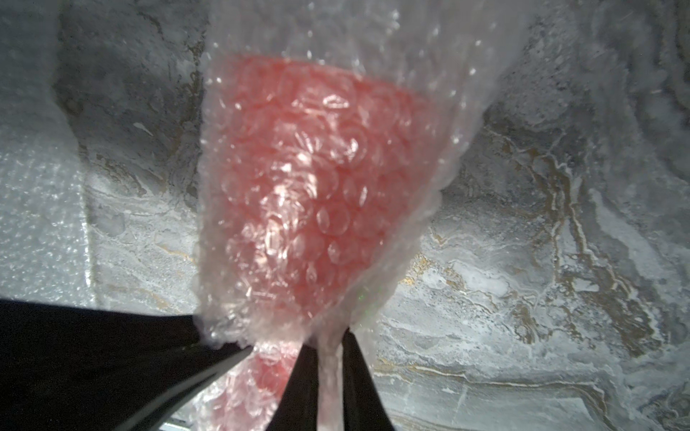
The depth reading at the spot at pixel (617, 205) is 14 cm.
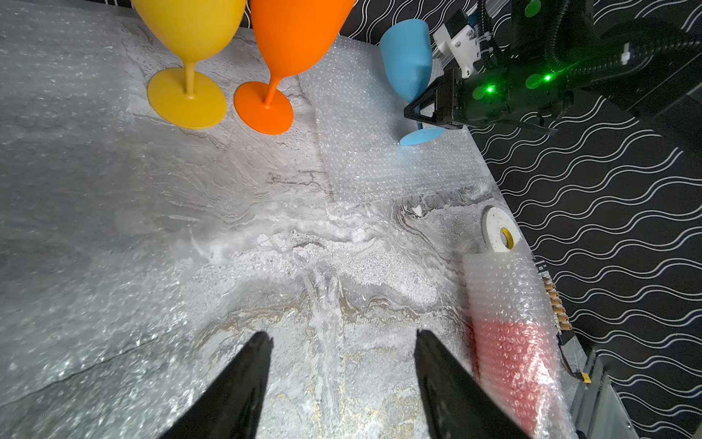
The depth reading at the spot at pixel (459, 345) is 35 cm.
